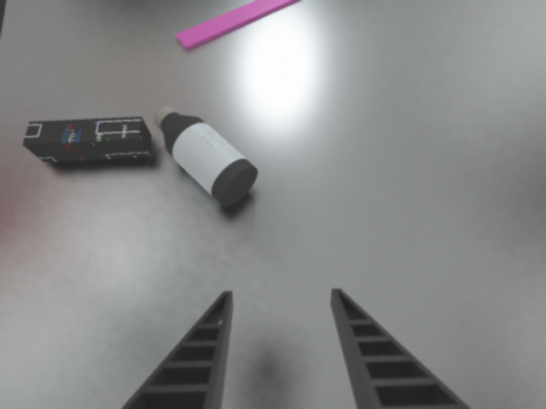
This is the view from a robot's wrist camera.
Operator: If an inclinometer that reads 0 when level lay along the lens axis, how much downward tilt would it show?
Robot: 66 deg
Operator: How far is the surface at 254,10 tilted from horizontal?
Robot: 1 deg
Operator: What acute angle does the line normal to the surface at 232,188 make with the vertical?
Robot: 90 deg
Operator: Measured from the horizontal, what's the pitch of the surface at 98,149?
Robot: 90 deg
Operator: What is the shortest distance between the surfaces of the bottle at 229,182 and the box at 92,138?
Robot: 1.2 cm
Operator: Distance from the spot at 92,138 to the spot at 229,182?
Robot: 17.3 cm
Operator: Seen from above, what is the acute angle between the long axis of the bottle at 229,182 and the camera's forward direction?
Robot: 48 deg
